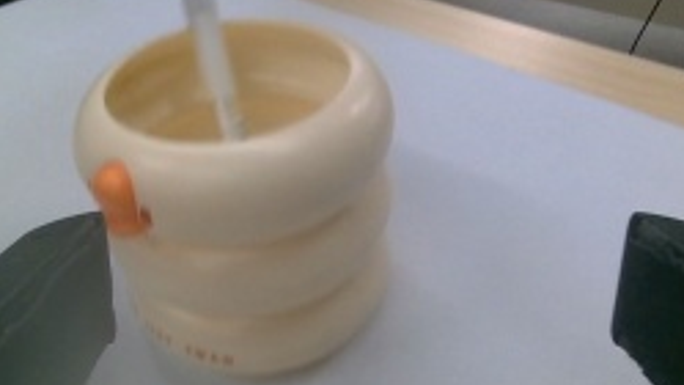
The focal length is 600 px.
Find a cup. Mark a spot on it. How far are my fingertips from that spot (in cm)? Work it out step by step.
Where the fingertips would meet: pixel (356, 234), depth ≈ 11.2 cm
Cup: pixel (248, 218), depth ≈ 16.4 cm
Forward = object depth - fingertip depth = 16.4 - 11.2 = 5.2 cm
Right of the fingertips ≈ -2.5 cm
Down from the fingertips ≈ -0.1 cm
Straight-line distance = √(forward² + right² + down²) = √(5.2² + (-2.5)² + (-0.1)²) = 5.8 cm
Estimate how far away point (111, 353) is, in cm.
23.0
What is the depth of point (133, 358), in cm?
22.7
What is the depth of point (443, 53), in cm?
38.8
